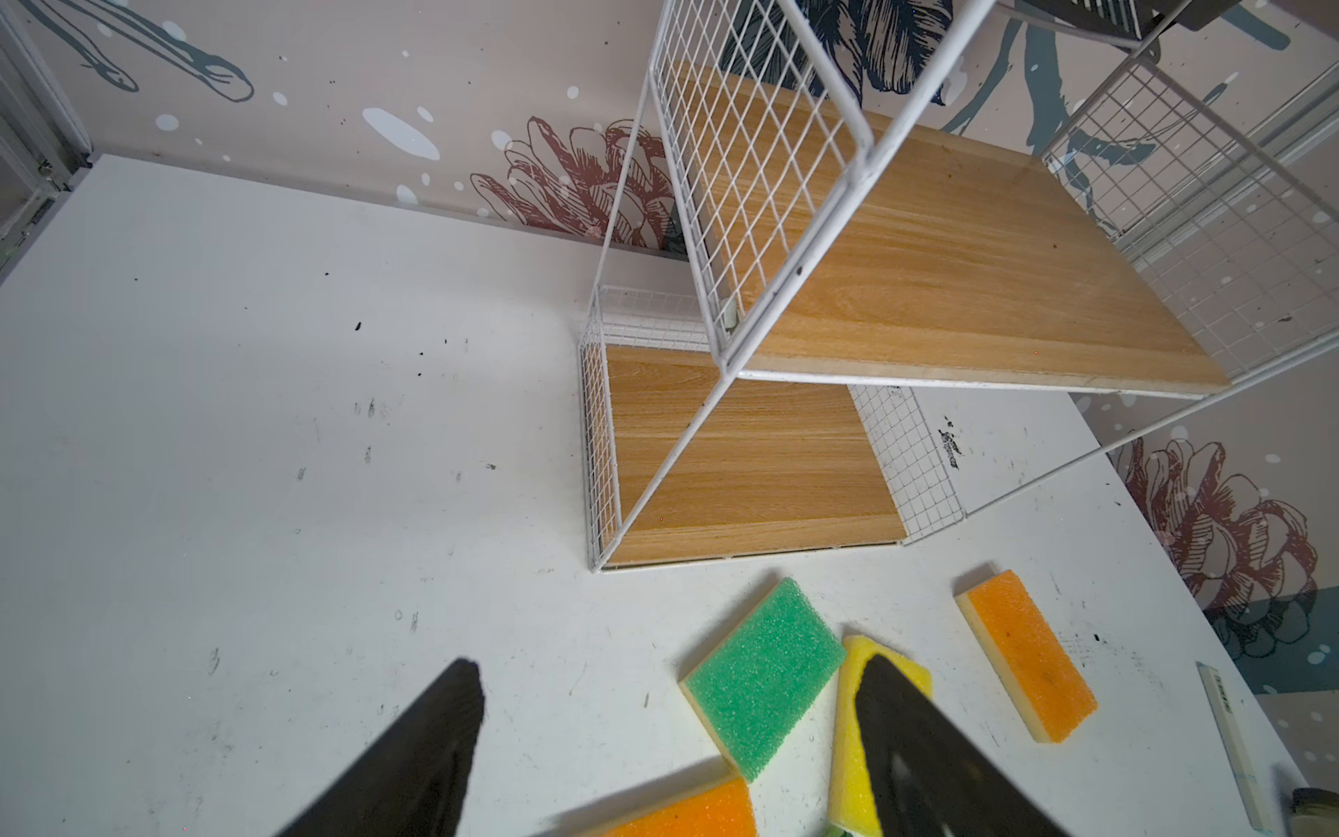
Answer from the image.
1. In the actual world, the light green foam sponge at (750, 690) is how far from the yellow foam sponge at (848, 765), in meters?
roughly 0.083 m
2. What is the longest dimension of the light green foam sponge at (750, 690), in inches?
roughly 4.6 in
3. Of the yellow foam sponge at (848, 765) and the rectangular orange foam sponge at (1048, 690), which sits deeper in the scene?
the rectangular orange foam sponge
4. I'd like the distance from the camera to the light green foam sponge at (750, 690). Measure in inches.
roughly 12.8 in
